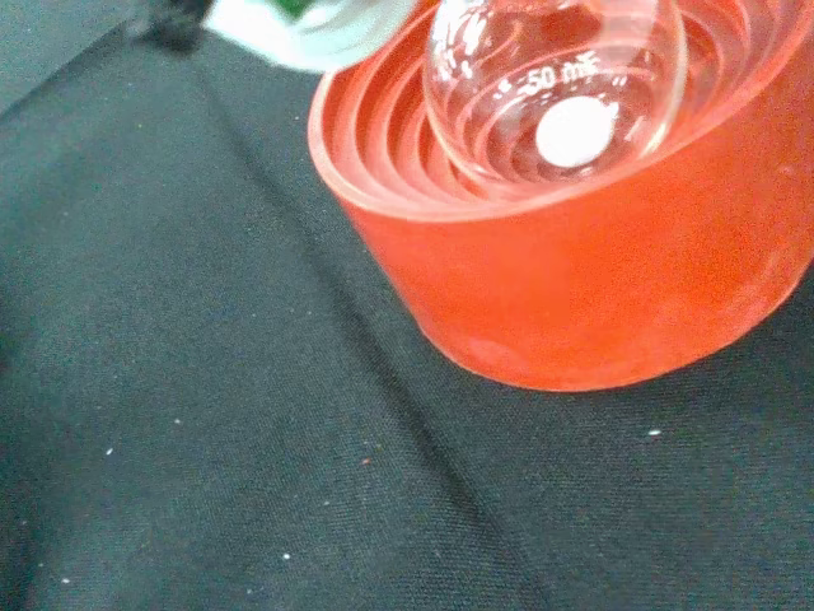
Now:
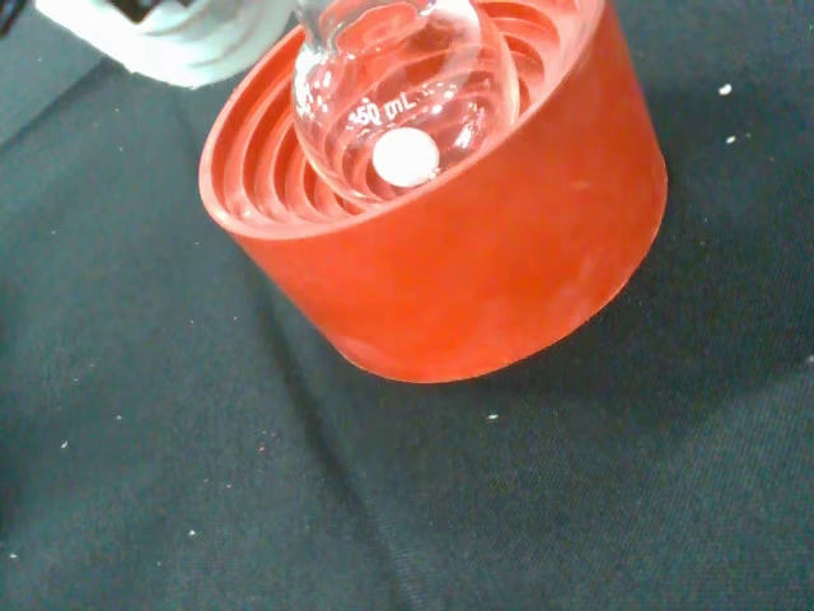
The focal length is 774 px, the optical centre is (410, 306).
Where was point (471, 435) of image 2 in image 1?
[630, 453]
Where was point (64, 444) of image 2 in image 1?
[109, 451]
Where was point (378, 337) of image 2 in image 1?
[522, 338]
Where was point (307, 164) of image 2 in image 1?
[419, 142]
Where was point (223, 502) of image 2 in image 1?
[323, 521]
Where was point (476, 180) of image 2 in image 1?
[695, 157]
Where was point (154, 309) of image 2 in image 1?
[205, 300]
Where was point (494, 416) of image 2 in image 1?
[654, 432]
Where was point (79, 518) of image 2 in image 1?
[140, 536]
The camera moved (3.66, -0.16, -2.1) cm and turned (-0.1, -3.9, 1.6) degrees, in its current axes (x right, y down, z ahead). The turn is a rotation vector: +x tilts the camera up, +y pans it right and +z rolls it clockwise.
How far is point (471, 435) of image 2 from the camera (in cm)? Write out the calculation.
Match in image 1: (630, 453)
Lens distortion: small
With the camera's turn undone = (630, 453) rotated by (0.1, 3.9, -1.6) degrees = (692, 448)
Disparity in x = 692 - 471 = 221 px
Pixels from centre = 692 - 410 = 282 px
Depth = (focal length * move right - pixels from centre * move ahead) / disparity = (774 * 3.66 - 282 * (-2.1)) / 221 = (2832.84 - (-592.2)) / 221 = 3425.04 / 221 = 15.5 cm
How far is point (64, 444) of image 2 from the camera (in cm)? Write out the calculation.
Match in image 1: (109, 451)
Lens distortion: small
With the camera's turn undone = (109, 451) rotated by (0.1, 3.9, -1.6) degrees = (172, 454)
Disparity in x = 172 - 64 = 108 px
Pixels from centre = 172 - 410 = -238 px
Depth = (focal length * move right - pixels from centre * move ahead) / disparity = (774 * 3.66 - (-238) * (-2.1)) / 108 = (2832.84 - 499.8) / 108 = 2333.04 / 108 = 21.6 cm
